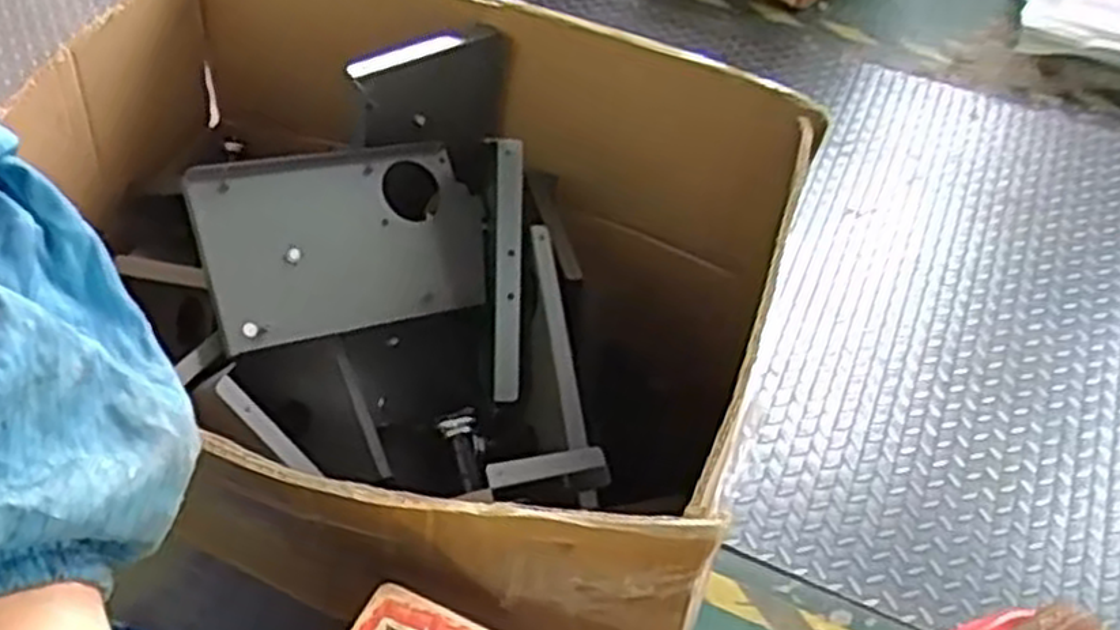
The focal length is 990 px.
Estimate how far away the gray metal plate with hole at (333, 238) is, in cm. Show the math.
Edges: (201, 264), (481, 207)
Physical size: about 22.5 cm
Size in pixels = sqrt((481 - 201)^2 + (264 - 207)^2) = 286 px
Distance = focal length * physical size / size in pixels = 990 * 22.5 / 286 = 77.9 cm
